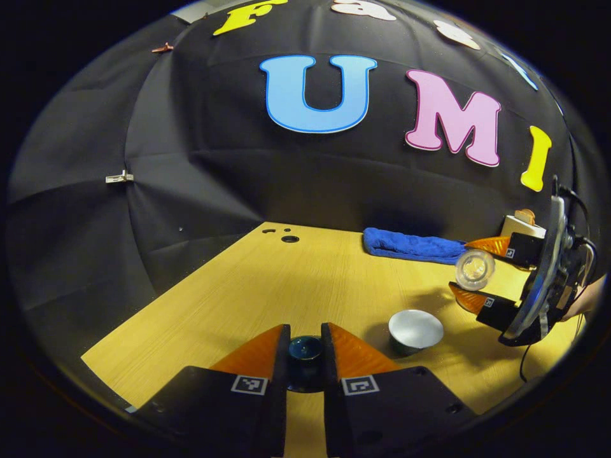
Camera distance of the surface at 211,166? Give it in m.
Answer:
0.630 m.
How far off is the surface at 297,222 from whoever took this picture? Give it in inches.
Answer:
28.0 in.
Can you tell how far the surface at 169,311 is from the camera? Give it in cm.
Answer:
25.1 cm.
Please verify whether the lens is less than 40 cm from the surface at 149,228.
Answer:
No.
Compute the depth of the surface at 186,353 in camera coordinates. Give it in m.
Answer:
0.180 m.
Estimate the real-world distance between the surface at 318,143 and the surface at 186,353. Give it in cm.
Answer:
61.2 cm.
